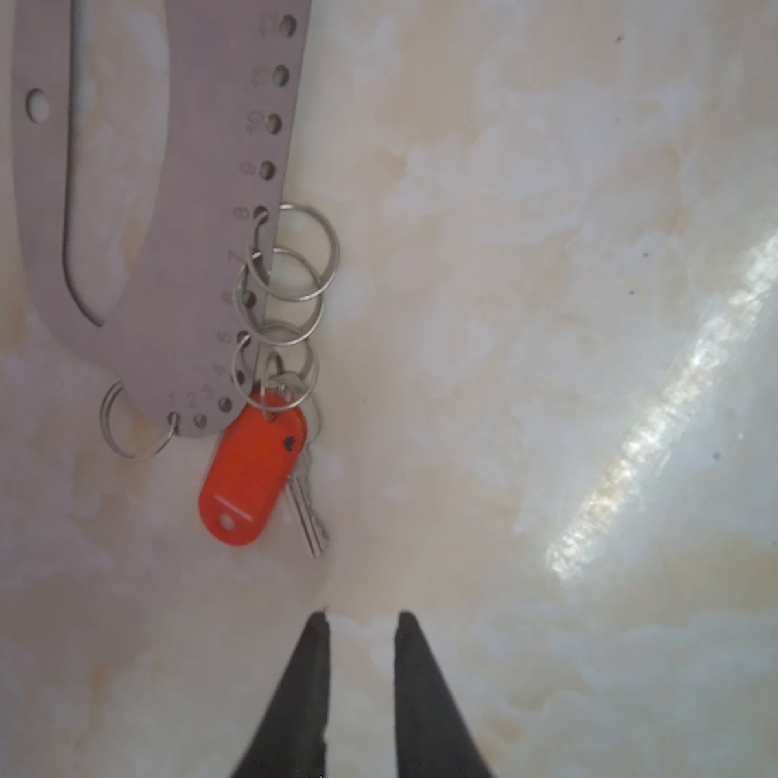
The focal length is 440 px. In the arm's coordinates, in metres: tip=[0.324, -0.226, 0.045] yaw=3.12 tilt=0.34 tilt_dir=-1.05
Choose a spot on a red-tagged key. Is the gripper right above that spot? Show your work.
Red-tagged key: pixel (260, 447)
Where the gripper would land: (376, 547)
Offset right in the image: about -0.033 m
Offset up in the image: about 0.029 m
Image right, in the arm's axes = (cos(yaw), sin(yaw)) = (cos(3.12), sin(3.12)) = (-1.000, 0.022)
Image up, in the arm's axes = (-sin(yaw), cos(yaw)) = (-0.022, -1.000)
Move = offset right * image right + offset up * image up = -0.033 * (-1.000, 0.022) + 0.029 * (-0.022, -1.000) = (0.032, -0.030) m
Target = tip + move = (0.324, -0.226) + (0.032, -0.030) = (0.356, -0.256) m
Distance to move = sqrt(0.032^2 + (-0.030)^2) = 0.044 m
Lined up (within 0.02 m)? 0.044 >= 0.02, so no
